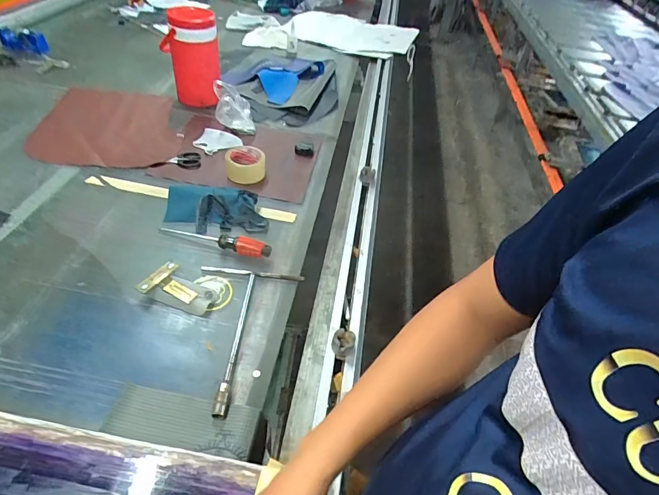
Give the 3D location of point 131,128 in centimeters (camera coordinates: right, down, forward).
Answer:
(-56.0, -33.7, 114.7)

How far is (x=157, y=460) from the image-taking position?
19.68 inches

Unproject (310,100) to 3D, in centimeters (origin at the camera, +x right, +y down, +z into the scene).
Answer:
(-6.4, -48.4, 133.2)

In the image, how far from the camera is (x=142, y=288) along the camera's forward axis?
0.725 m

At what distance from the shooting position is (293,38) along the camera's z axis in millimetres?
1870

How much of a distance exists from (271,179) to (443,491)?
87.9 centimetres

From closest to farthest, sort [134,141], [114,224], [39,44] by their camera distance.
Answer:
[114,224] → [134,141] → [39,44]

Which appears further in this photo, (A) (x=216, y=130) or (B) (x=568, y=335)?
(A) (x=216, y=130)

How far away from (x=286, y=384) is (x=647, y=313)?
1217 mm

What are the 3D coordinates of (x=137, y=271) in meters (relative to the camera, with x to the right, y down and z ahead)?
(-0.371, 0.046, 0.781)

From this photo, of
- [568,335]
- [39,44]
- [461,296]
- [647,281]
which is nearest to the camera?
[647,281]

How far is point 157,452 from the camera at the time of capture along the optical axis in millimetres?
507

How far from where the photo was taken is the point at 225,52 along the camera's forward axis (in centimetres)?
204.8

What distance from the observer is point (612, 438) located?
187 millimetres

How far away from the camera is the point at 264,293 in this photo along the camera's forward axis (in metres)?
0.776

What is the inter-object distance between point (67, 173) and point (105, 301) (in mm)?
451

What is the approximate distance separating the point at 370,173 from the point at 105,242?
2.003 ft

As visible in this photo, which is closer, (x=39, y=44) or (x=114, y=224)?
(x=114, y=224)

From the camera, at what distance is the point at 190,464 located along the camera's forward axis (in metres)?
0.501

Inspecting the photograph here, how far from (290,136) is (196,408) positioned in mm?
823

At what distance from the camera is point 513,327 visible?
394mm

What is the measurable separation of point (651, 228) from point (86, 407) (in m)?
0.679

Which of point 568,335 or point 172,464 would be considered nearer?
point 568,335
